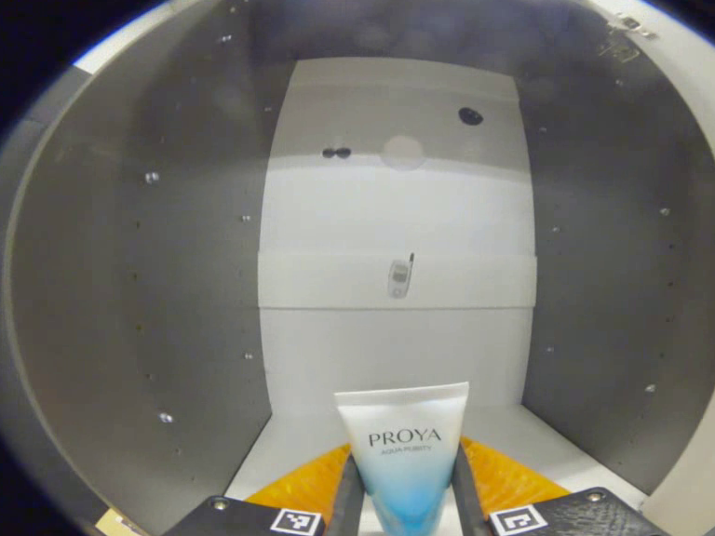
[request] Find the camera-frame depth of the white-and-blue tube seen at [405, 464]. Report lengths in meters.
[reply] 0.090 m
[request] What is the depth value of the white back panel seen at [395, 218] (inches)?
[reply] 14.3 in
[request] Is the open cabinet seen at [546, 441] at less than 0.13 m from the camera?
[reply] no
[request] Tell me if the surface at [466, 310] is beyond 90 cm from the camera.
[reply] no
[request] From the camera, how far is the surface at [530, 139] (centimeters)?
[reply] 35.3 cm
